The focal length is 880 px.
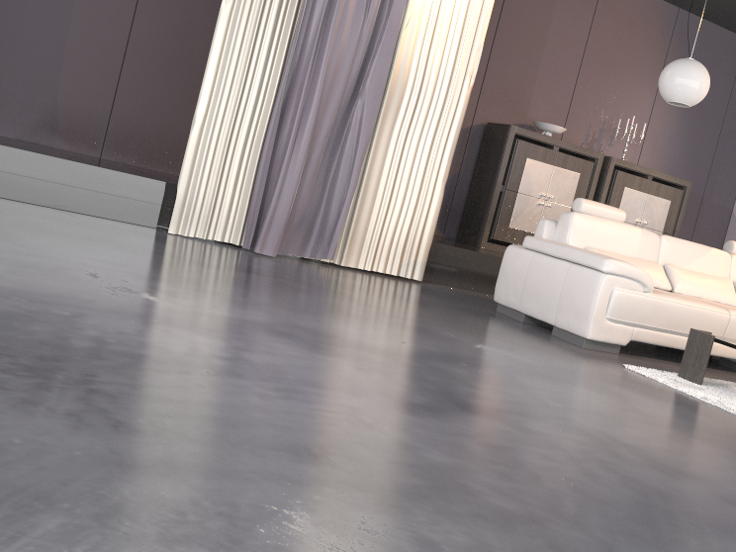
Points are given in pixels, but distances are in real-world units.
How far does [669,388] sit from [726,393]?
459mm

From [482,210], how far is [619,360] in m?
2.84

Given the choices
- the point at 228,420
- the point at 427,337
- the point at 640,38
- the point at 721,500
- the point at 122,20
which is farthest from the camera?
the point at 640,38

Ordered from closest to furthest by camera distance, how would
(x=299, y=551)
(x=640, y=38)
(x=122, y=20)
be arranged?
(x=299, y=551) < (x=122, y=20) < (x=640, y=38)

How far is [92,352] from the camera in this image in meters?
2.33

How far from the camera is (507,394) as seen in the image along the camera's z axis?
3.17 meters

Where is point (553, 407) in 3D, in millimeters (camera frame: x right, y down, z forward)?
(661, 465, 3146)

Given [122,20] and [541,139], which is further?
[541,139]

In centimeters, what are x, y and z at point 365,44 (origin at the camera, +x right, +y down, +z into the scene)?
(-2, -150, 559)

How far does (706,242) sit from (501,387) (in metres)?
6.75

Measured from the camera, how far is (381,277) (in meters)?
6.01

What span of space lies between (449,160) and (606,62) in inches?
110

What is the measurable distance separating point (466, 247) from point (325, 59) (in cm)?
211

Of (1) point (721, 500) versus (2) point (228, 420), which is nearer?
(2) point (228, 420)

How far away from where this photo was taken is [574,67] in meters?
7.96

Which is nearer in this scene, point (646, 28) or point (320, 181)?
point (320, 181)

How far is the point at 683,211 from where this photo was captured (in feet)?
27.6

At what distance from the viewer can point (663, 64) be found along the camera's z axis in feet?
27.7

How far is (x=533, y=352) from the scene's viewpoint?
4334mm

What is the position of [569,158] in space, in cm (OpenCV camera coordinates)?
(177, -103, 764)

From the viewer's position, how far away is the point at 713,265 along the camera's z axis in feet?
20.4

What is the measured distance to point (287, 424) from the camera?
7.01 ft

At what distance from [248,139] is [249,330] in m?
2.65
